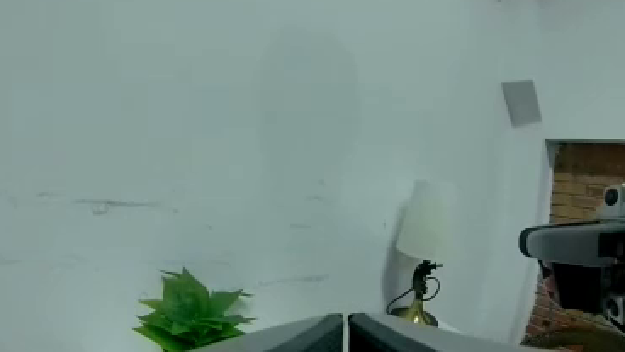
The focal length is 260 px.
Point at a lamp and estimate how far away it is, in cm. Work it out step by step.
Pixel: (427, 220)
Opposite edges: (397, 247), (449, 256)
Span in the image = sqrt((449 - 397)**2 + (256 - 247)**2) = 53 px
Actual span ~ 12.0 cm
Depth = focal length * actual span / span in the image = 260 * 12.0 / 53 = 58.9 cm
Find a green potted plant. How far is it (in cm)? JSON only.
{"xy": [189, 317], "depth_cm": 31.3}
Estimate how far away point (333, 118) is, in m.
0.535
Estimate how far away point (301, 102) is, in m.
0.488
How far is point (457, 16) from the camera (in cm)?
79.1
